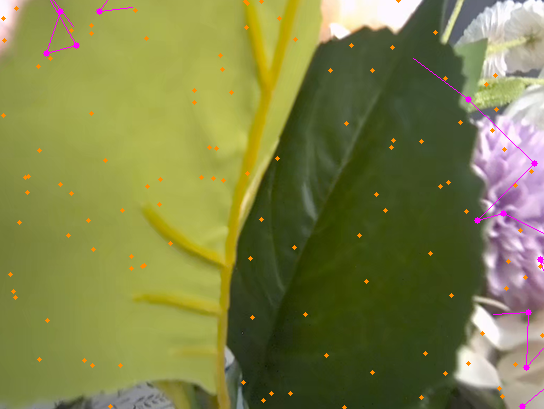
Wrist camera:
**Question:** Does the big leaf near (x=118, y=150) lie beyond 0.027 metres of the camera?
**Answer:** yes

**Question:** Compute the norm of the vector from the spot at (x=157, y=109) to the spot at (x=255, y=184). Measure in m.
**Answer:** 0.025 metres

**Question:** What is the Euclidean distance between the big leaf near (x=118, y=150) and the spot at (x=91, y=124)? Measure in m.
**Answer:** 0.005 metres

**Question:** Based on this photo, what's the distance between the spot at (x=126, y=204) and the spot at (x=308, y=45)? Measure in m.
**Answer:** 0.044 metres

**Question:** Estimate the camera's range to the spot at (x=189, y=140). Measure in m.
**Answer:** 0.064 metres

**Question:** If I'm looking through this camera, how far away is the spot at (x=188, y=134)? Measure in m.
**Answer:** 0.063 metres

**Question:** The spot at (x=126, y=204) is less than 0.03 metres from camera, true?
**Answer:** no

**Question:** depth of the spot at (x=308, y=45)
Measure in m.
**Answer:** 0.068 metres

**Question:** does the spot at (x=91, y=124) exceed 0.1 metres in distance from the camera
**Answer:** no

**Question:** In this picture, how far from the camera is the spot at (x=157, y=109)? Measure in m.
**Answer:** 0.060 metres

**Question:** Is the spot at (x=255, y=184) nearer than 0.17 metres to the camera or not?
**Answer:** yes

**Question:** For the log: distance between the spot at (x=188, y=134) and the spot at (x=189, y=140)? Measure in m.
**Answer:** 0.001 metres

